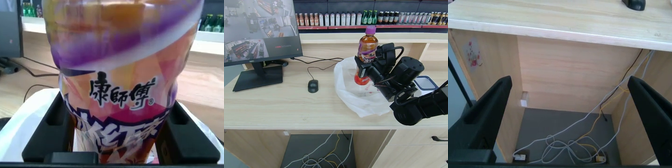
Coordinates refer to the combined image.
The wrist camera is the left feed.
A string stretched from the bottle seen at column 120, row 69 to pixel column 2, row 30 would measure 41.0 cm.
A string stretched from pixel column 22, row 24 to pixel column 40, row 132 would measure 39.8 cm.
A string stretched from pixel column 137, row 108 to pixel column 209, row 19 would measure 190.9 cm.
